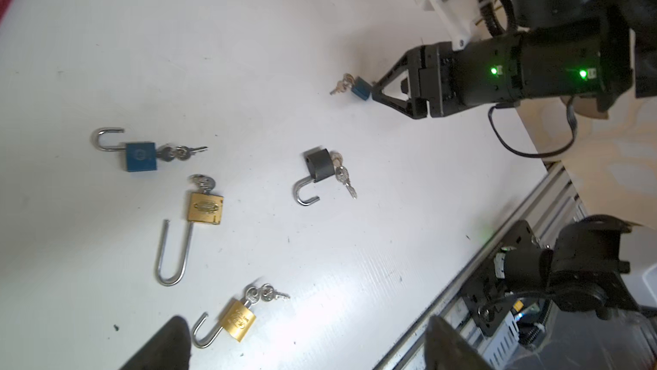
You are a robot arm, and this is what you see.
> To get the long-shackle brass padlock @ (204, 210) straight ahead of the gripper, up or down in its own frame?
down
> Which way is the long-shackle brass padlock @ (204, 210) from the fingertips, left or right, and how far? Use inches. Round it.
left: 4 in
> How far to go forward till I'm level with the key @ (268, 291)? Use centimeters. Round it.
15 cm
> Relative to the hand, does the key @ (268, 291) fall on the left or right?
left
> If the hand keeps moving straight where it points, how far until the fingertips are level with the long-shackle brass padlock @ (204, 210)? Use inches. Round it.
7 in
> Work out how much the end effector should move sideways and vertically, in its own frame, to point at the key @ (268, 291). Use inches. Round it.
left: 2 in, down: 6 in
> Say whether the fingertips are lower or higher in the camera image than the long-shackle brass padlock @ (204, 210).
lower
